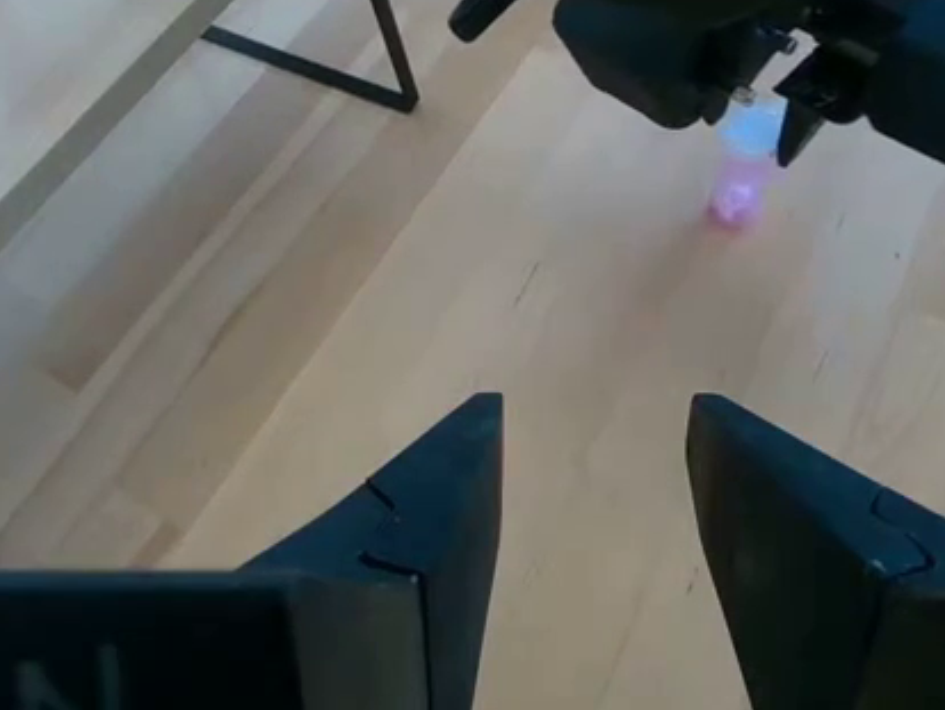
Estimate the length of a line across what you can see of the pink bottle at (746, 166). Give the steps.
Real span ≈ 2.9 cm
Edges: (725, 163), (782, 172)
Span in pixels = √((782 − 725)² + (172 − 163)²) = 58 px
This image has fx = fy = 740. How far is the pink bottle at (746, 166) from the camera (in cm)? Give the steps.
Distance from the camera = focal length × real span / span in pixels = 740 × 2.9 / 58 = 37.0 cm
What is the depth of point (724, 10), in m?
0.15
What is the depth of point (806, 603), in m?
0.07
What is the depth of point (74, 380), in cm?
36.2
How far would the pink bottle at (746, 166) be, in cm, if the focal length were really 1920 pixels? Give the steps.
Distance from the camera = focal length × real span / span in pixels = 1920 × 2.9 / 58 = 96.0 cm
